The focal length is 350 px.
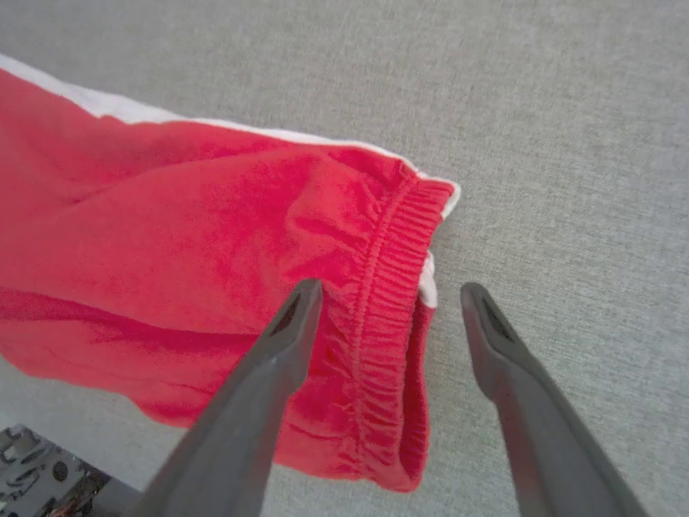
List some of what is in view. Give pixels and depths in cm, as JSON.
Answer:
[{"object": "garment", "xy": [170, 236], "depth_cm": 14.5}]

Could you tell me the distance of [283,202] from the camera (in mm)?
131

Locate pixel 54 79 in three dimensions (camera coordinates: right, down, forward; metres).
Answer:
(-0.158, -0.098, 0.203)

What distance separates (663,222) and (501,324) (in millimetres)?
88

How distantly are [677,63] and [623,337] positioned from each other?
0.108 metres

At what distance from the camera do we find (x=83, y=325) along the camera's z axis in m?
0.165

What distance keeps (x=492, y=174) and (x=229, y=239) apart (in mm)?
105

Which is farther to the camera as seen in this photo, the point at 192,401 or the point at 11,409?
the point at 11,409

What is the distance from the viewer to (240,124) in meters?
0.170

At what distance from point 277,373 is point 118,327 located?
0.120 metres

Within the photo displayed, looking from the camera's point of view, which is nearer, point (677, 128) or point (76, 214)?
point (677, 128)

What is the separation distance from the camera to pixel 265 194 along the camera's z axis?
133mm

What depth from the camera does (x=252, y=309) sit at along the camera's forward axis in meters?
0.132

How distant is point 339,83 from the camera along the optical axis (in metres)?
0.158

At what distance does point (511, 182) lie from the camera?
0.134 metres

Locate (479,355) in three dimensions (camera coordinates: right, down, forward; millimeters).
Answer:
(34, 24, 87)

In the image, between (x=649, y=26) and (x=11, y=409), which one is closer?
(x=649, y=26)

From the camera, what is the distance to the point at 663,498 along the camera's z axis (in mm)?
114
